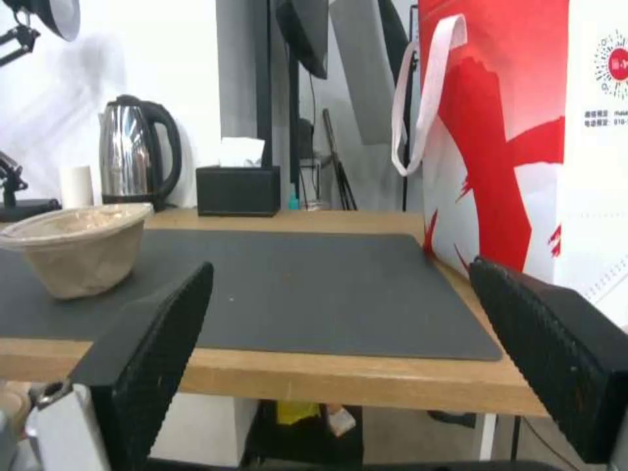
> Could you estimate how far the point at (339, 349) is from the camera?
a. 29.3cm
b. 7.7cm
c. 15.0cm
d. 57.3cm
a
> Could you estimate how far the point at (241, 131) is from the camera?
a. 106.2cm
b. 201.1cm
a
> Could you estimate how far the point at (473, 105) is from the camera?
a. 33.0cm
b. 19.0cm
a
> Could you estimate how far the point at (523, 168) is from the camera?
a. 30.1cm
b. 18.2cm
a
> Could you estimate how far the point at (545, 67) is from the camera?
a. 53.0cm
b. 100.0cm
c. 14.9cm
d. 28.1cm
d
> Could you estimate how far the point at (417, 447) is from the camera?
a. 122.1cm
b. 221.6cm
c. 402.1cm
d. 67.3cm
a
